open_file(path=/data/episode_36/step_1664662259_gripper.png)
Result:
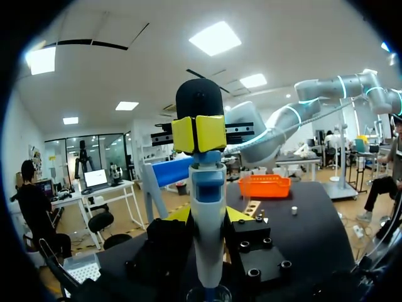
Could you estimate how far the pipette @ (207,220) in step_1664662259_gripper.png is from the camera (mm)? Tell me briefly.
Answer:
Around 91mm.
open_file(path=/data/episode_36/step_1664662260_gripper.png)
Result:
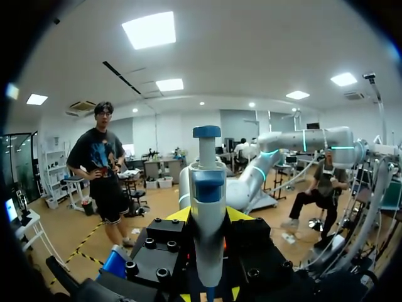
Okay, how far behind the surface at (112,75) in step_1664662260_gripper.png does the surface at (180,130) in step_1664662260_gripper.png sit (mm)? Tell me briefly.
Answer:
Close to 3516mm.
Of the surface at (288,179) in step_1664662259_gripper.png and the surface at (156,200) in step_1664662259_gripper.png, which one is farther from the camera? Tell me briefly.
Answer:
The surface at (288,179) in step_1664662259_gripper.png lies farther out.
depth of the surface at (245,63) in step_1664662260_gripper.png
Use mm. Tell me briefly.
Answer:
Roughly 1875mm.
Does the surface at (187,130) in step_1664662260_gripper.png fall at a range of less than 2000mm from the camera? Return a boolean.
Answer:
False
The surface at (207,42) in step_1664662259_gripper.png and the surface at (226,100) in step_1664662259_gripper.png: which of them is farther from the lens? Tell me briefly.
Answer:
The more distant is the surface at (226,100) in step_1664662259_gripper.png.
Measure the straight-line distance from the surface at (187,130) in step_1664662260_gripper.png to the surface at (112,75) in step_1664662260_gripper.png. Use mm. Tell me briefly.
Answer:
3711mm or so.
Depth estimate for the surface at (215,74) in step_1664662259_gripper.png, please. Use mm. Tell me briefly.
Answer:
Close to 2487mm.
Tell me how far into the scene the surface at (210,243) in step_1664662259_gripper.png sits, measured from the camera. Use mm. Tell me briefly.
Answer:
Depth: 94mm.
